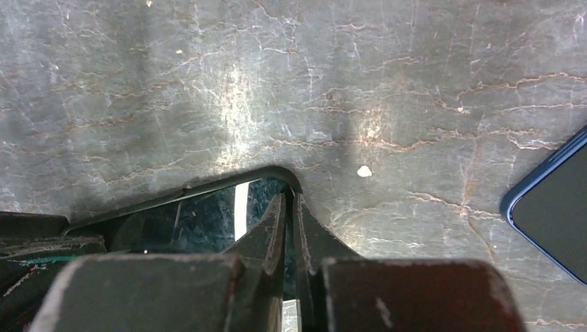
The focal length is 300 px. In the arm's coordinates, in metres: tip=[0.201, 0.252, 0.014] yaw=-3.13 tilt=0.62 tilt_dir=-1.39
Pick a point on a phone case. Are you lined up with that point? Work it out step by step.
Phone case: at (277, 171)
Spot straight below the gripper: (291, 191)
Gap right in the image ≈ -0.008 m
Gap up in the image ≈ 0.011 m
Image right, in the arm's axes = (cos(yaw), sin(yaw)) = (cos(-3.13), sin(-3.13)) = (-1.000, -0.012)
Image up, in the arm's axes = (-sin(yaw), cos(yaw)) = (0.012, -1.000)
Move = gap right × image right + gap up × image up = -0.008 × (-1.000, -0.012) + 0.011 × (0.012, -1.000) = (0.008, -0.011) m
Goal = tip + move = (0.201, 0.252) + (0.008, -0.011) = (0.209, 0.241) m
Length of the move = √(0.008² + (-0.011)²) = 0.014 m
Lined up (within 0.02 m)? 0.014 < 0.02, so yes
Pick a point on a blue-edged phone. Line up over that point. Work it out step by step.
Blue-edged phone: at (554, 215)
Spot straight below the gripper: (291, 191)
Gap right in the image ≈ 0.131 m
Gap up in the image ≈ -0.007 m
Image right, in the arm's axes = (cos(yaw), sin(yaw)) = (cos(-3.13), sin(-3.13)) = (-1.000, -0.012)
Image up, in the arm's axes = (-sin(yaw), cos(yaw)) = (0.012, -1.000)
Move = gap right × image right + gap up × image up = 0.131 × (-1.000, -0.012) + (-0.007) × (0.012, -1.000) = (-0.131, 0.005) m
Goal = tip + move = (0.201, 0.252) + (-0.131, 0.005) = (0.070, 0.257) m
Length of the move = √((-0.131)² + 0.005²) = 0.131 m
Lined up already (within 0.02 m)? 0.131 ≥ 0.02, so no
